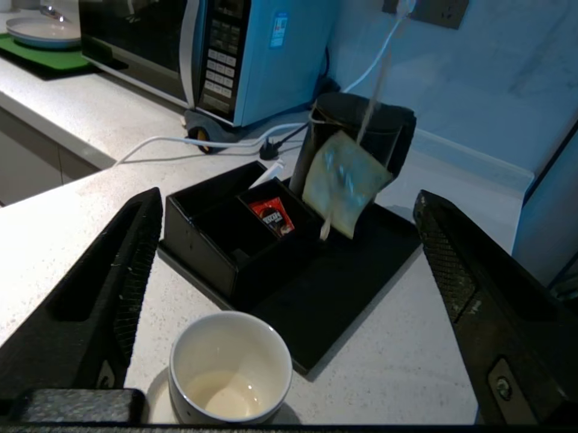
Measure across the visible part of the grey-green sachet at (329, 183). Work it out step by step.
Physical size ≈ 8.4 cm
Edge pixels: (308, 169), (365, 207)
Size in pixels = √((365 - 308)² + (207 - 169)²) = 69 px
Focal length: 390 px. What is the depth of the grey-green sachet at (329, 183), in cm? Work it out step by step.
Distance = focal length · physical size / size in pixels = 390 · 8.4 / 69 = 47.5 cm
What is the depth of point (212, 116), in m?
0.727
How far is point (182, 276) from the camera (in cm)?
46.6
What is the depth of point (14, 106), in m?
0.756
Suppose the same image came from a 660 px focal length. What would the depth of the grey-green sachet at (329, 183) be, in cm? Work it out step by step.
Distance = focal length · physical size / size in pixels = 660 · 8.4 / 69 = 80.3 cm
